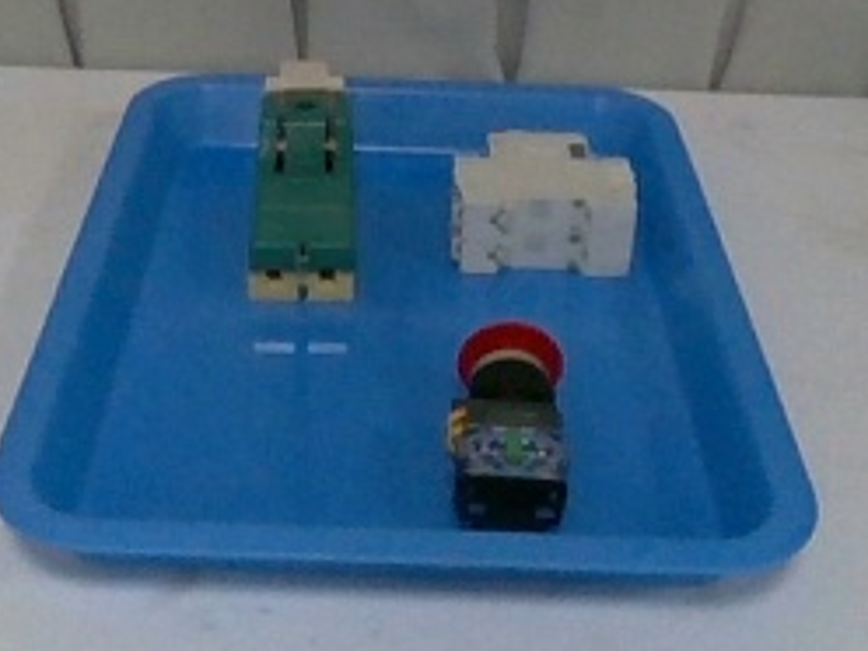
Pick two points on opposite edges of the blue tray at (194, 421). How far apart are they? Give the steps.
Physical size ≈ 25.8 cm
Edges: (49, 314), (755, 339)
Size in the image = sqrt((755 - 49)^2 + (339 - 314)^2) = 706 px
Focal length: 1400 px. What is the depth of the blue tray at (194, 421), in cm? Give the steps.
Distance = focal length * physical size / size in the image = 1400 * 25.8 / 706 = 51.2 cm
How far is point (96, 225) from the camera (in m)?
0.572
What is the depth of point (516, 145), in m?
0.625
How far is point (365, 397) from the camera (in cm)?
52.5
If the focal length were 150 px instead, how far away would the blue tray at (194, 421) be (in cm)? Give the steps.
Distance = focal length * physical size / size in the image = 150 * 25.8 / 706 = 5.5 cm
